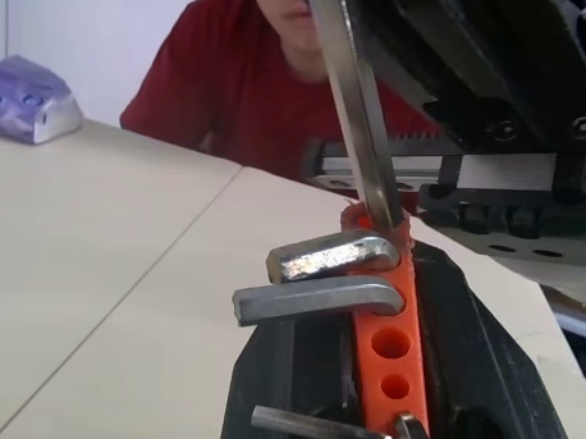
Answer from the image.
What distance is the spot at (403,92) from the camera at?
Close to 8.1 cm.
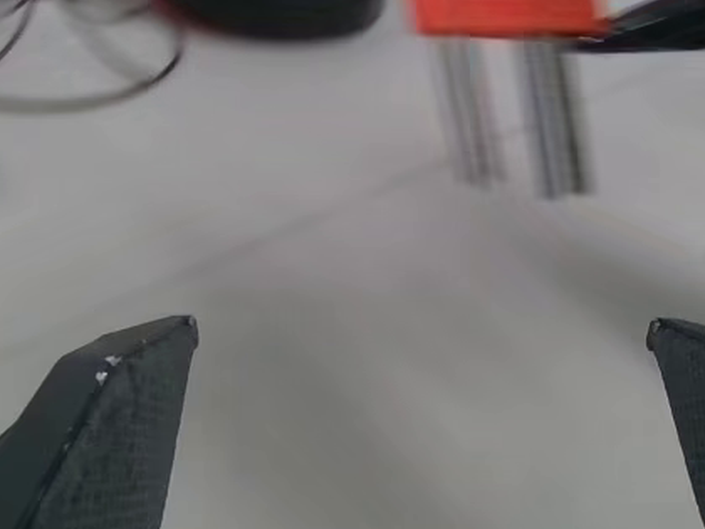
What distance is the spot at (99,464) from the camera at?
Close to 6.6 cm.
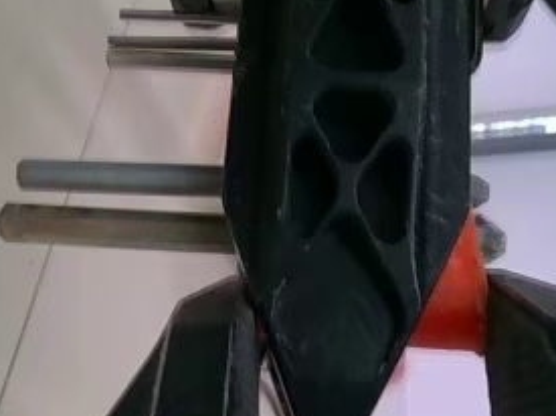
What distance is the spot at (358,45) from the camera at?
Close to 9.0 cm.
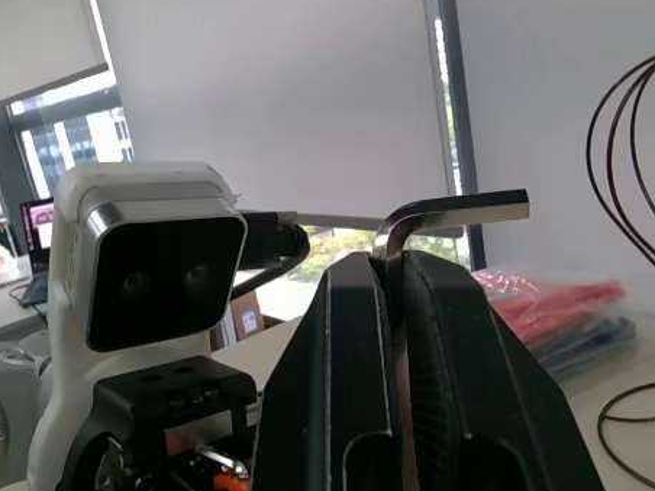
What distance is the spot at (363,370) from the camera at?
Close to 6.4 cm.
